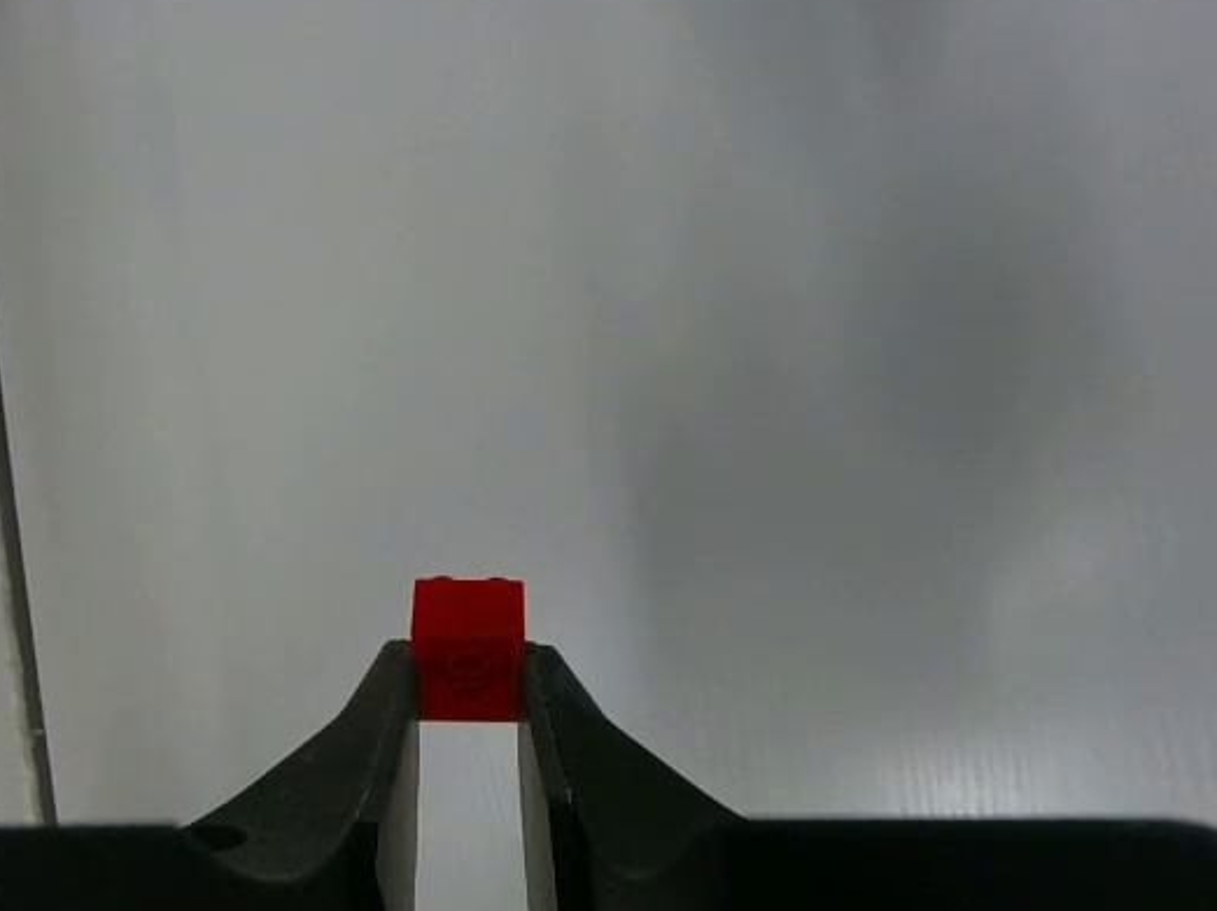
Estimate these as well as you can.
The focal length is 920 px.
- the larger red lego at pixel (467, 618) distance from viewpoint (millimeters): 130
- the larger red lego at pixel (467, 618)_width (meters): 0.016
